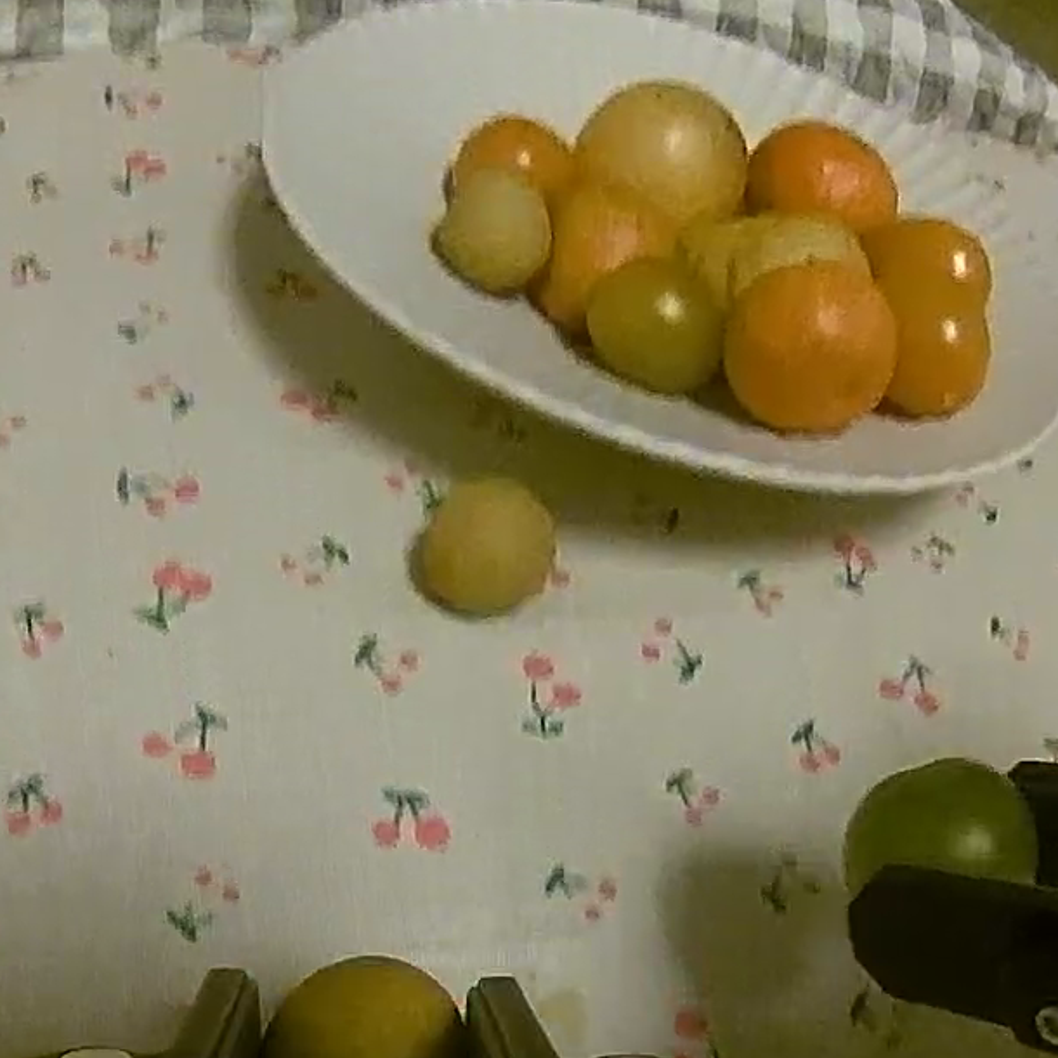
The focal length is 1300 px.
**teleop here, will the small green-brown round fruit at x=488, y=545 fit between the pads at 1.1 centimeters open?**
no

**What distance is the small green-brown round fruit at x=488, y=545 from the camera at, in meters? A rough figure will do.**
Roughly 0.25 meters from the viewpoint.

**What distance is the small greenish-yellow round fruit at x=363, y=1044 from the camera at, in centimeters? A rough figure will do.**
Depth: 14 centimeters.

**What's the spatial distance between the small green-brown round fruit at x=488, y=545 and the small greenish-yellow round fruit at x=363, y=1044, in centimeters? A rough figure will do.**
I get 13 centimeters.

